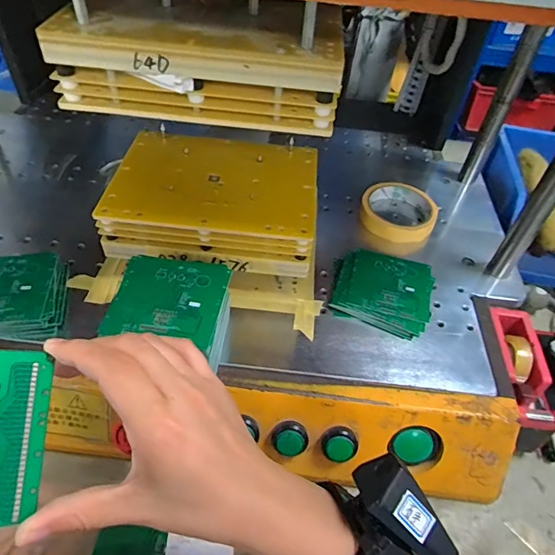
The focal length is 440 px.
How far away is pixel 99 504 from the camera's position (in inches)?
8.65

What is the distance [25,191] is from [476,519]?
0.603m

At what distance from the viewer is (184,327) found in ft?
1.089

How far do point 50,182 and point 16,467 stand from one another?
0.437 meters

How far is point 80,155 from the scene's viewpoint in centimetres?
60.1

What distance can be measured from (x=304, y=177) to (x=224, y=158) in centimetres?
8.6

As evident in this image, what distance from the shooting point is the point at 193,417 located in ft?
0.744

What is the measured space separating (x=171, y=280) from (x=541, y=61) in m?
1.547

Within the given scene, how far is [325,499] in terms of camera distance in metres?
0.267

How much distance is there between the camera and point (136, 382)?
0.223 metres

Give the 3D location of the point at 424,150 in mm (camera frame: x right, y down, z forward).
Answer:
(223, -192, 666)

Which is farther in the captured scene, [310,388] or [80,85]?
[310,388]

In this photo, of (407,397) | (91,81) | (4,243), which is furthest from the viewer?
(4,243)

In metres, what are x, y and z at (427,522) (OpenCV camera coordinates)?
(0.083, 0.135, 0.242)

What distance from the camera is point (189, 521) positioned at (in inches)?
8.64

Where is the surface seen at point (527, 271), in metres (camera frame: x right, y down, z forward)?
(0.307, -0.008, 0.540)

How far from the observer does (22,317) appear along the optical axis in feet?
1.274

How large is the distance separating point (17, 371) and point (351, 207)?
16.59 inches

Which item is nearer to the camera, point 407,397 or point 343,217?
point 407,397

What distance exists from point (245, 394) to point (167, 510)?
6.43 inches

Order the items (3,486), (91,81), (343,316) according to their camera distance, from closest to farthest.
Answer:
(3,486) → (91,81) → (343,316)

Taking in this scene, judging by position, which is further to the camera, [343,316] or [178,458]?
[343,316]

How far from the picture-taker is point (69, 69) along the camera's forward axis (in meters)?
0.302
